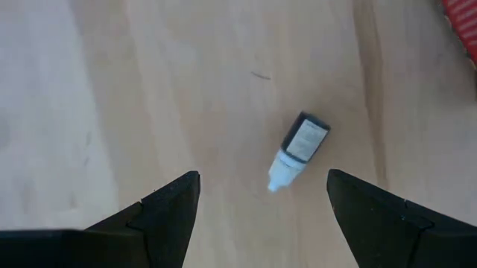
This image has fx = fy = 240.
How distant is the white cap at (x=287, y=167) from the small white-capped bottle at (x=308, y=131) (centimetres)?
2.4 centimetres
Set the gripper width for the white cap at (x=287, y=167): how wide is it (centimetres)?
1.4 centimetres
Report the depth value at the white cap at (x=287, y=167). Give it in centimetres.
13.4 centimetres
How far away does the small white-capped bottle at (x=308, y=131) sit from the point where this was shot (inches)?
5.0 inches
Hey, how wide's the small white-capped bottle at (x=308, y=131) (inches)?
0.6 inches
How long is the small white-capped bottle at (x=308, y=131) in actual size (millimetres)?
50 millimetres
